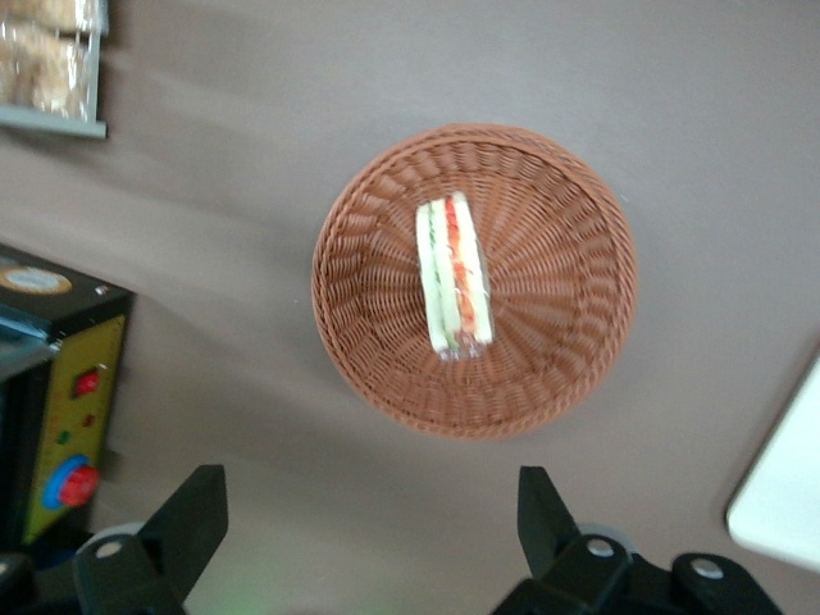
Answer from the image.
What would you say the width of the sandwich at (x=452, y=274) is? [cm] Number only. 5.1
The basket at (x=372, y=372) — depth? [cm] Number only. 49.8
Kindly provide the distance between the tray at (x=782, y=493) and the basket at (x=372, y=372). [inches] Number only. 18.3
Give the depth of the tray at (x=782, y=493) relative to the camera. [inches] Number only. 21.2
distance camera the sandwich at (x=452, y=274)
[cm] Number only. 40.8
